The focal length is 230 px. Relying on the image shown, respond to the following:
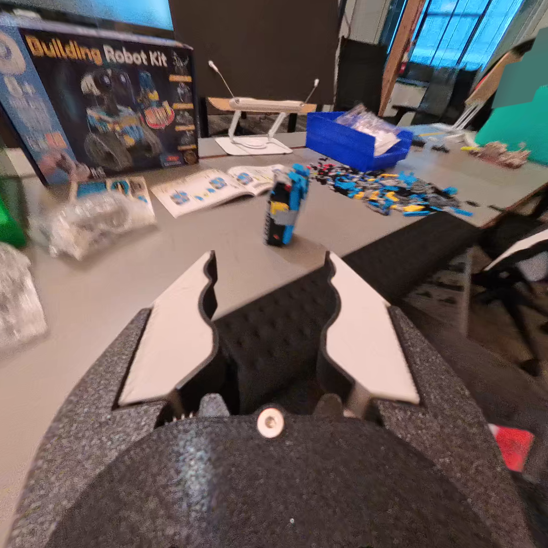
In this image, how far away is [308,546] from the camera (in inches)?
1.44

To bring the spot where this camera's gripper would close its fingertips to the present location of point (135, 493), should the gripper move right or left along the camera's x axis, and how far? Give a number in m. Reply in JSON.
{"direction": "left", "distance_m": 0.025}

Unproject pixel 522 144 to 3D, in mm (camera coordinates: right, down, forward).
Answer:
(1154, -601, 1068)

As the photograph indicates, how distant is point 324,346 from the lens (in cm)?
7.5

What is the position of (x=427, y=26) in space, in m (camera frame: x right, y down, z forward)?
(3.220, -5.182, 4.817)

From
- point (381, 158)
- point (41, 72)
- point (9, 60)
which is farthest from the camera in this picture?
point (381, 158)

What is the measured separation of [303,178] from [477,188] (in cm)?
72.6

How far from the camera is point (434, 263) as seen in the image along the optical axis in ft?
1.239

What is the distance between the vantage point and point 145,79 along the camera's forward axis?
0.437 meters

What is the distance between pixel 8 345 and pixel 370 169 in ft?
2.700

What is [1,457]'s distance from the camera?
0.566 feet

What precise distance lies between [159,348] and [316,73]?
84.4 centimetres

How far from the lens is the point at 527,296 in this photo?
115.2 cm

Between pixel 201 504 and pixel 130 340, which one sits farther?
pixel 130 340

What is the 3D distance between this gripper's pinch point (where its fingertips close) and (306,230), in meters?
0.302

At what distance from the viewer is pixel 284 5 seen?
1.849 feet

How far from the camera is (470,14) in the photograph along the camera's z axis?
444.1 cm

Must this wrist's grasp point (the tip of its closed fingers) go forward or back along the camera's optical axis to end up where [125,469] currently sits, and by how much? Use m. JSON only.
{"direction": "back", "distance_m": 0.108}

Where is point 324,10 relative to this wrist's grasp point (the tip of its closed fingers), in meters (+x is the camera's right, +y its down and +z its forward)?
(0.133, -0.680, 0.454)

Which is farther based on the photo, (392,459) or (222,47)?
(222,47)

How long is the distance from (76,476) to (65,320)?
0.927 feet

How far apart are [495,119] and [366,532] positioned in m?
1.708

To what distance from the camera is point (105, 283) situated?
296 mm

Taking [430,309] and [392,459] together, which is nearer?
[392,459]

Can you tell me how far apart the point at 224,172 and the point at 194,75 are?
19.3cm

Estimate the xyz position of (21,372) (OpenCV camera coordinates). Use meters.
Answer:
(-0.235, 0.092, 0.214)

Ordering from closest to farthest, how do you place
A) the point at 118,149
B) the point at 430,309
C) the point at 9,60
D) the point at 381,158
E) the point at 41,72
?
the point at 9,60
the point at 41,72
the point at 118,149
the point at 381,158
the point at 430,309
